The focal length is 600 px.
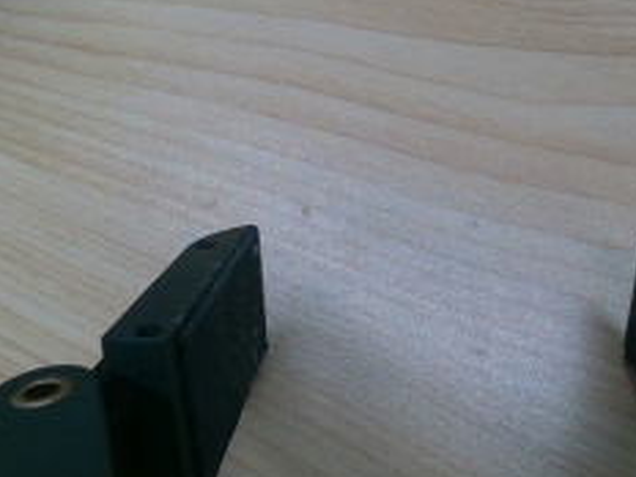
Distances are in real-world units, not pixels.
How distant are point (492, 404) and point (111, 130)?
98mm

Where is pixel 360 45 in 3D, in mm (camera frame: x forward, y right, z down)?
(142, 10, -46)

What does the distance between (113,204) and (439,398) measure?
0.075 meters

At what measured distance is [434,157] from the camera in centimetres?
12.3

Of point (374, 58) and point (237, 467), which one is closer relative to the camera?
point (237, 467)

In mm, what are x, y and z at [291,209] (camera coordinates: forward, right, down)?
(121, -5, -6)

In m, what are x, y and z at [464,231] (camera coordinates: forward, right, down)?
(0.114, 0.029, -0.001)

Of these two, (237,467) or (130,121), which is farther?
(130,121)

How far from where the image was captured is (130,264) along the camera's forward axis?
0.392 ft

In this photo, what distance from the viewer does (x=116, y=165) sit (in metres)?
0.131

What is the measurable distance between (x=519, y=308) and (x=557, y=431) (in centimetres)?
2.3

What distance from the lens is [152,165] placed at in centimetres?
13.0

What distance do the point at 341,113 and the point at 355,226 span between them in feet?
0.095

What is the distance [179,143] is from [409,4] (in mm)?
66

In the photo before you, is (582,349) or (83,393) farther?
(582,349)

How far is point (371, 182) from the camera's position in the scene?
0.122 metres

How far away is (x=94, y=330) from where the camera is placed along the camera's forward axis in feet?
0.373

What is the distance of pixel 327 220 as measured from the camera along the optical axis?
119 millimetres

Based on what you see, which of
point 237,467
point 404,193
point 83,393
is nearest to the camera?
point 83,393

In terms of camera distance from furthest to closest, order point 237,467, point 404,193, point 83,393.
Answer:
point 404,193
point 237,467
point 83,393

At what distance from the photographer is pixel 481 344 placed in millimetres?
103

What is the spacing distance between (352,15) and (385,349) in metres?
0.086

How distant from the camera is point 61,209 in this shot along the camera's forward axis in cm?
12.8
